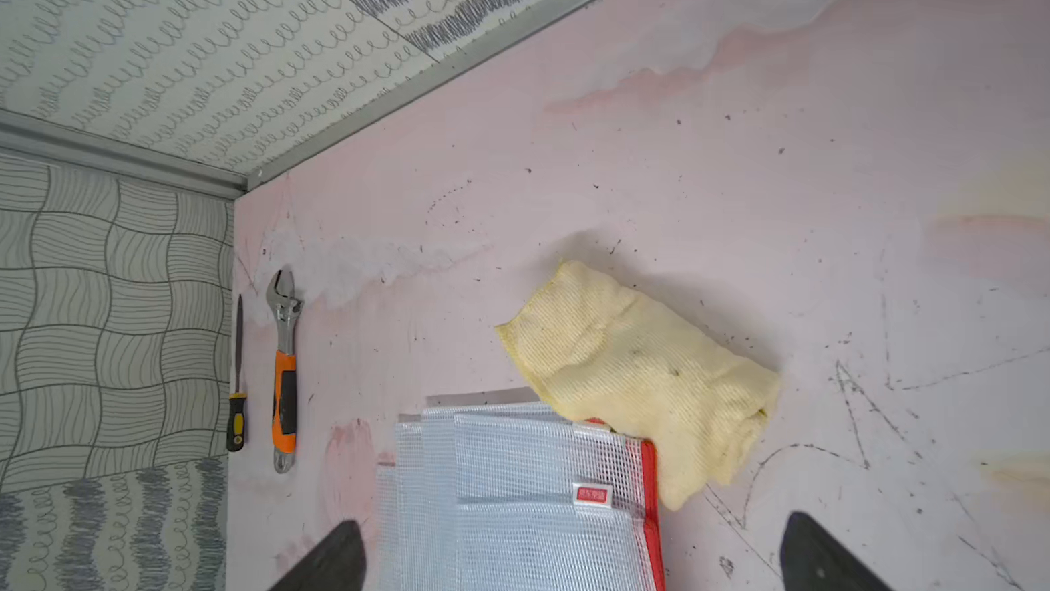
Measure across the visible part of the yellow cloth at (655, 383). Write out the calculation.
Physical span ≈ 14.7 cm
Edge pixels: (543, 287), (745, 460)
Span in pixels = √((745 − 543)² + (460 − 287)²) = 266 px
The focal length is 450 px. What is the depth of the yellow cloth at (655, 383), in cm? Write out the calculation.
Depth = focal length × physical span ÷ span in pixels = 450 × 14.7 ÷ 266 = 24.9 cm
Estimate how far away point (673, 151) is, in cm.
29.6
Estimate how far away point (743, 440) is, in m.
0.235
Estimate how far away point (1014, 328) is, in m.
0.205
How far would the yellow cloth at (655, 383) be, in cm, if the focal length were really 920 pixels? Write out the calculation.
Depth = focal length × physical span ÷ span in pixels = 920 × 14.7 ÷ 266 = 50.8 cm
